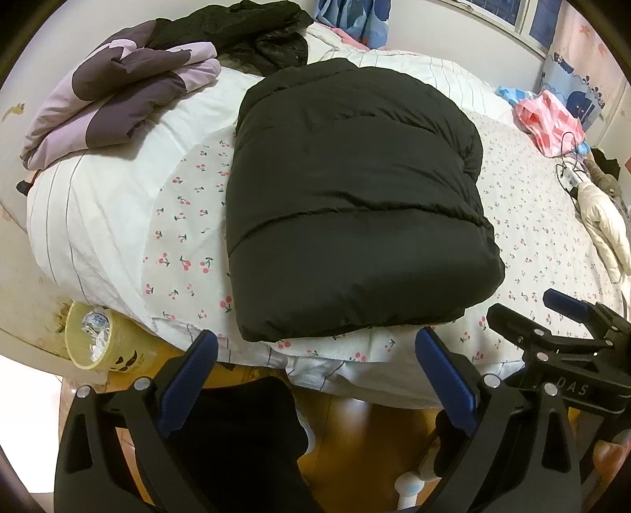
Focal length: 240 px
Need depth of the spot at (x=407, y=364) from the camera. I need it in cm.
The camera is 22.8 cm from the spot at (x=407, y=364).
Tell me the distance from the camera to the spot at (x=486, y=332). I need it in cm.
About 23.5 cm from the camera.
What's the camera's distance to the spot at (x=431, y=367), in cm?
Roughly 8.9 cm from the viewpoint.
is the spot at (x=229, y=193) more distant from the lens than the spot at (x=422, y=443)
No.
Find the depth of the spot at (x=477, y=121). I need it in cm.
I'd say 53.4 cm.
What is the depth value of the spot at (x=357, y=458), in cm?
Looks like 50.6 cm.
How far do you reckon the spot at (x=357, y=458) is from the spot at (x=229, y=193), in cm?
About 69.5 cm, straight-line.
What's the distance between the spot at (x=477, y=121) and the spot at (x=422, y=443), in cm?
That's roughly 99.7 cm.
